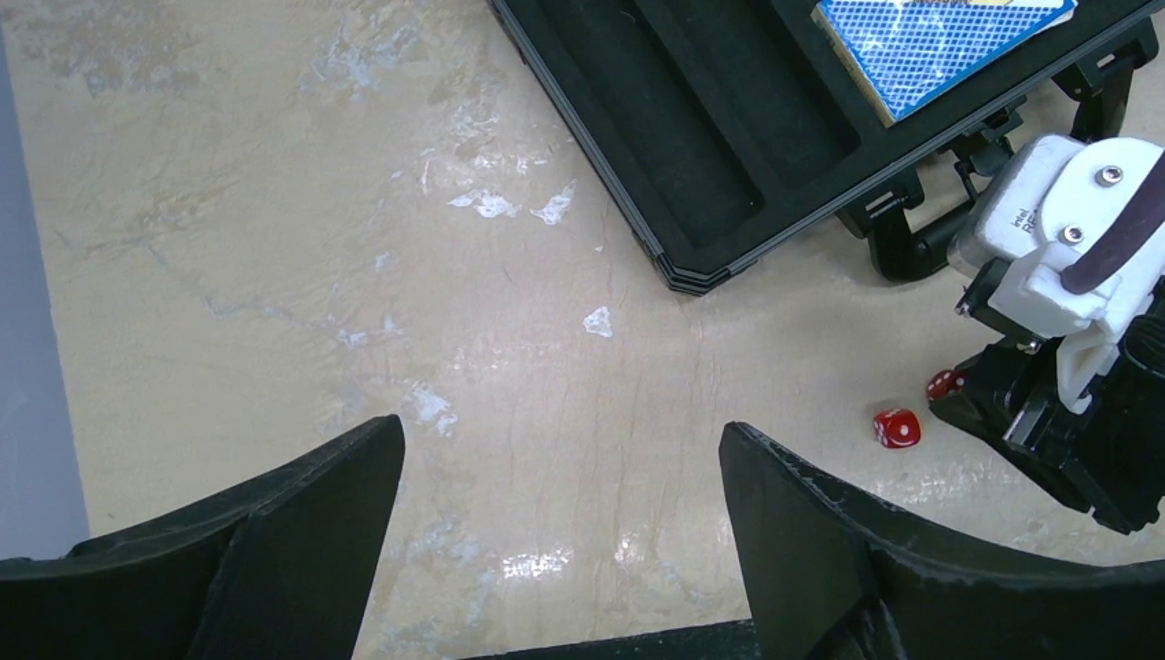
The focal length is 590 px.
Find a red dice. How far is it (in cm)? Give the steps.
Position in the image: (896, 422)
Edges: (877, 434), (919, 423)
Size in the image = √((919 − 877)² + (434 − 423)²) = 43 px
Actual size ≈ 2.2 cm
Distance from the camera = focal length × actual size ÷ size in the image = 590 × 2.2 ÷ 43 = 30.2 cm
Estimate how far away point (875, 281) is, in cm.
32.6
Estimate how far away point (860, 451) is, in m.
0.327
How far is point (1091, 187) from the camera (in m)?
0.162
